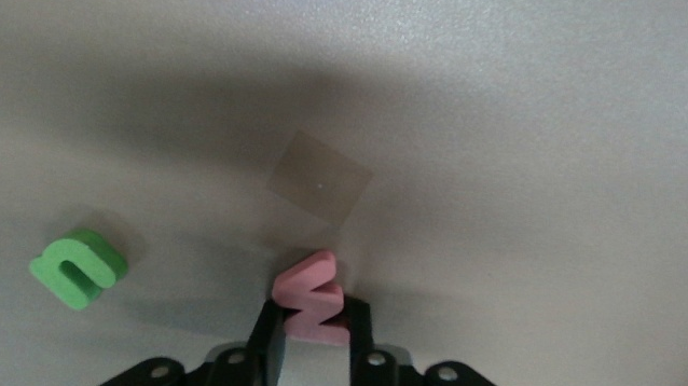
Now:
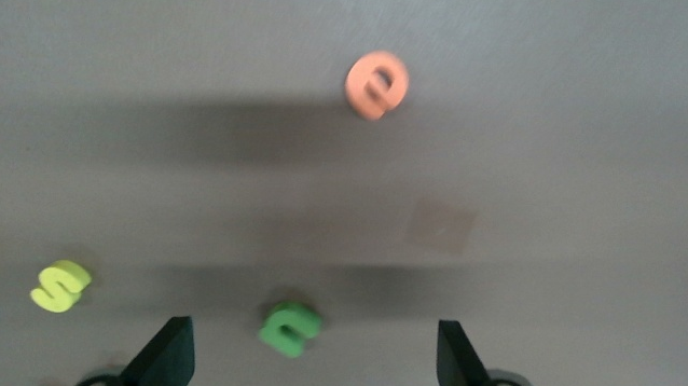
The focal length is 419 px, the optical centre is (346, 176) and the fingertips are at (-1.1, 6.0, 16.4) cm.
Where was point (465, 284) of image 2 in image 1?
[338, 269]
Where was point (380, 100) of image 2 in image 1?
out of view
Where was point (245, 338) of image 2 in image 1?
[13, 266]
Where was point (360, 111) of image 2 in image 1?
out of view
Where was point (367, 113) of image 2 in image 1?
out of view
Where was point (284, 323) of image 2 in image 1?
[69, 258]
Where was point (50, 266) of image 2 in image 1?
out of view
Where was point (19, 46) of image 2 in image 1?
out of view
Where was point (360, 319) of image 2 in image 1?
[182, 280]
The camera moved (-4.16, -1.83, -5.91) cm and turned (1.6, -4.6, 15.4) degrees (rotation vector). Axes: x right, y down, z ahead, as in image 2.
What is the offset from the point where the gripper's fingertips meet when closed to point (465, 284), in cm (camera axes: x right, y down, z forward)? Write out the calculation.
Match in image 1: (338, 269)
Lens distortion: small
Corrected for the turn = (338, 269) rotated by (-1.6, 4.6, -15.4) degrees = (398, 276)
Disparity in x = 398 - 465 = -67 px
Pixels from centre = 398 - 346 = 52 px
Depth = (focal length * move right - pixels from centre * move ahead) / disparity = (419 * (-4.16) - 52 * (-5.91)) / (-67) = (-1743.04 - (-307.32)) / (-67) = -1435.72 / (-67) = 21.4 cm
Right of the camera = (x - centre x) * depth / focal length = (465 - 346) * 21.4 / 419 = 6.1 cm
Down from the camera = (y - centre y) * depth / focal length = (284 - 176) * 21.4 / 419 = 5.5 cm
Offset = (right, down, depth) - fingertips = (6.1, 5.5, 21.4) - (-1.1, 6.0, 16.4) = (7.2, -0.5, 5.0) cm
Would closing now pinch that exact spot? no
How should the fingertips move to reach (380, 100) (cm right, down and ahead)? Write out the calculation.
Match in image 1: out of view, so can't triangulate
Depth ≈ 18.0 cm
Right of the camera = (x - centre x) * depth / focal length = (380 - 346) * 18.0 / 419 = 1.5 cm
Down from the camera = (y - centre y) * depth / focal length = (100 - 176) * 18.0 / 419 = -3.3 cm
Offset = (right, down, depth) - fingertips = (1.5, -3.3, 18.0) - (-1.1, 6.0, 16.4) = (2.6, -9.3, 1.6) cm
Would closing now pinch that exact spot? no
